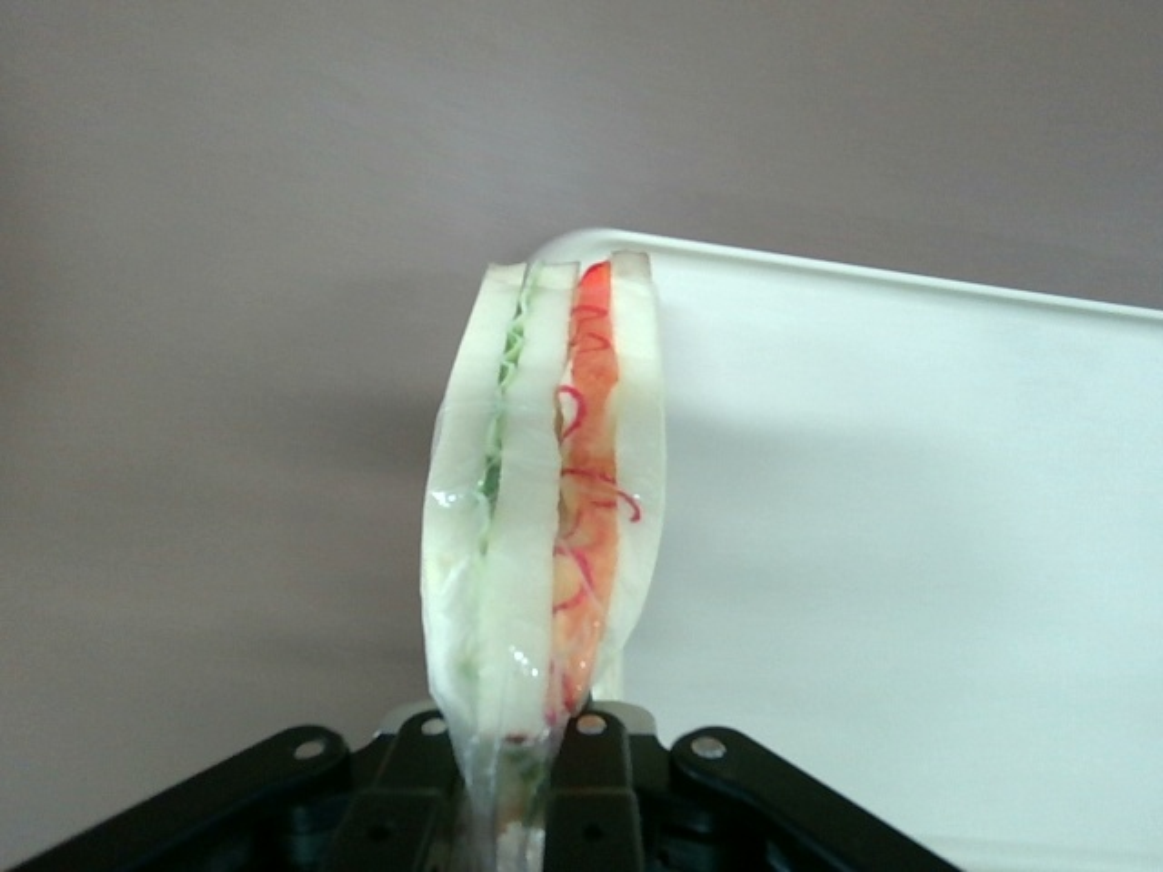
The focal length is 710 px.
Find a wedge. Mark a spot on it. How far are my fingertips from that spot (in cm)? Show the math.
Where the fingertips would meet: pixel (534, 671), depth: about 16.3 cm
Wedge: pixel (544, 527), depth: about 13.1 cm
Forward = object depth - fingertip depth = 13.1 - 16.3 = -3.2 cm
Right of the fingertips: about 0.4 cm
Down from the fingertips: about -3.7 cm
Total distance = sqrt(forward^2 + right^2 + down^2) = sqrt((-3.2)^2 + 0.4^2 + (-3.7)^2) = 4.9 cm
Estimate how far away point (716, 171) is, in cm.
25.9
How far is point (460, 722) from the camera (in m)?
0.115
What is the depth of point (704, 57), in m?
0.250
